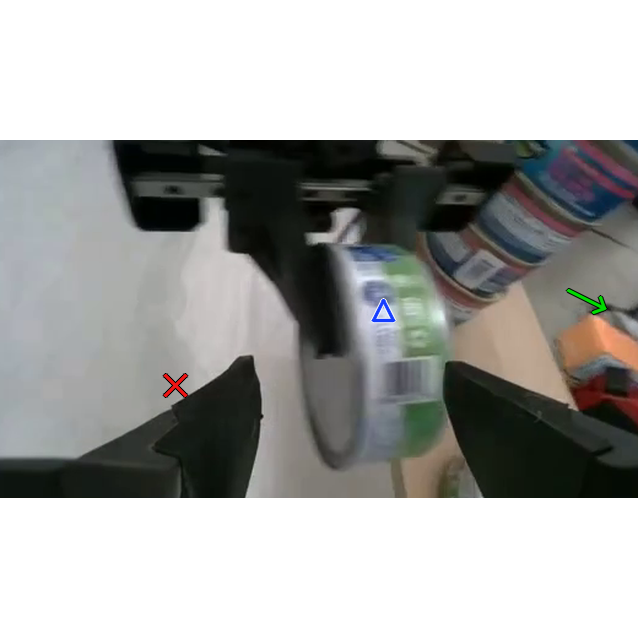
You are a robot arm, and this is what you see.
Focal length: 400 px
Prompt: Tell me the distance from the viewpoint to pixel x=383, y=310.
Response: 0.12 m

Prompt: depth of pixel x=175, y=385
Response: 0.35 m

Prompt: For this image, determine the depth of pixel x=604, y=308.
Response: 2.72 m

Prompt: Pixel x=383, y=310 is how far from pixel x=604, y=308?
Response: 3.27 m

